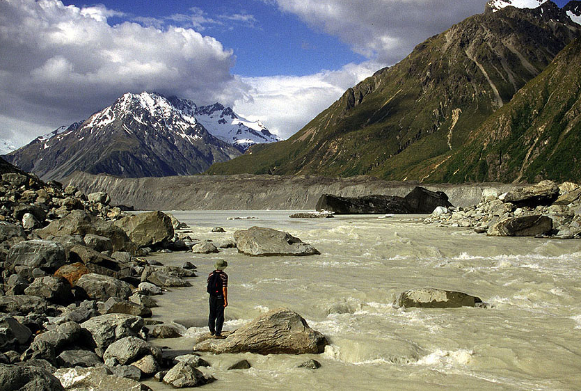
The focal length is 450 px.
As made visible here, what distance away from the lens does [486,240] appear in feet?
104

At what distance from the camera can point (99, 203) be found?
47.0m

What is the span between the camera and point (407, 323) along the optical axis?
11.9 m

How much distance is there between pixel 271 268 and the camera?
21.7m

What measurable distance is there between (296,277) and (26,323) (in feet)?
36.5

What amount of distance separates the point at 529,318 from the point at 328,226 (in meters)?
38.1

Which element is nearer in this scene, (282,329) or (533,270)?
(282,329)

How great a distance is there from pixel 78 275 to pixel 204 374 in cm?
860

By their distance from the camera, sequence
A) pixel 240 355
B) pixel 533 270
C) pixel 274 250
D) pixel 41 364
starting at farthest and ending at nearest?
1. pixel 274 250
2. pixel 533 270
3. pixel 240 355
4. pixel 41 364

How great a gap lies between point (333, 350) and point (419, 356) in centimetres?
181

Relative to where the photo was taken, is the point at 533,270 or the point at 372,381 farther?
the point at 533,270

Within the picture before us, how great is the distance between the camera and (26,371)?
18.2 ft

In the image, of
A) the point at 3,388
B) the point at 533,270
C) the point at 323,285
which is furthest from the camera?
the point at 533,270

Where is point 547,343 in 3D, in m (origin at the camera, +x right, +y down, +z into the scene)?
(5.86, 3.37, 10.29)

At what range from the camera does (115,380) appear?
6972 millimetres

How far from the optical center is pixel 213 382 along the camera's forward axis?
806 cm

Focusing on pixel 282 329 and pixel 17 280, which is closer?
pixel 282 329

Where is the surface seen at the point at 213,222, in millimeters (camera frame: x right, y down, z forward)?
(-11079, 3853, 63762)

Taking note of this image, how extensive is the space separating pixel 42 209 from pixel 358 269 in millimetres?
21095

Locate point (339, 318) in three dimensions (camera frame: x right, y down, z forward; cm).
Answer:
(138, 350, 1269)

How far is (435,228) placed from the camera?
43344 mm

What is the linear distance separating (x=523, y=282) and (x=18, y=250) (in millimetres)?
18787

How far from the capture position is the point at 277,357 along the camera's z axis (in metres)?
9.46
